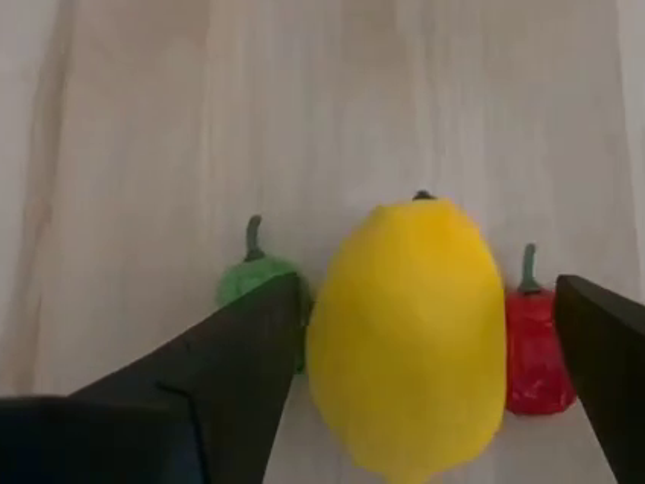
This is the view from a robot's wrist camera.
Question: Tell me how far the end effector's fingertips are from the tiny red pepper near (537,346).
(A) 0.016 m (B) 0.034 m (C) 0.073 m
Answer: (B) 0.034 m

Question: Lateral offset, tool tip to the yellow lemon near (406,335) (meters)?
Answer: 0.006 m left

